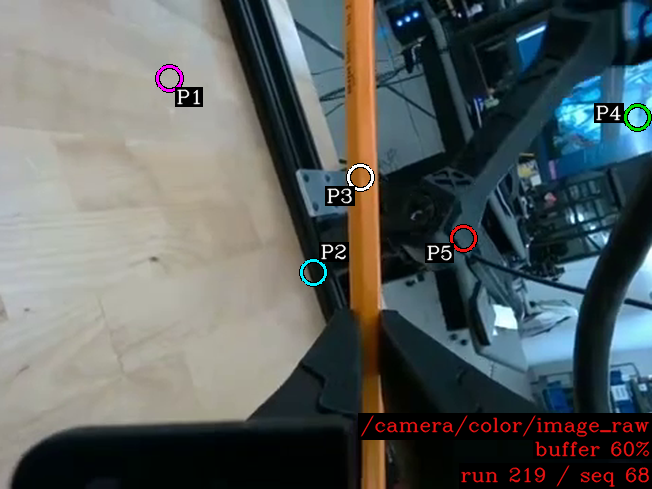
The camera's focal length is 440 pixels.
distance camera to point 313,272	17.7 inches
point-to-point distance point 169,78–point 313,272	8.7 inches
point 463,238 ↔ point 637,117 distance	41.8 inches
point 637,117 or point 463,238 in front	point 463,238
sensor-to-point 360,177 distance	4.0 inches
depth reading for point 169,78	13.6 inches
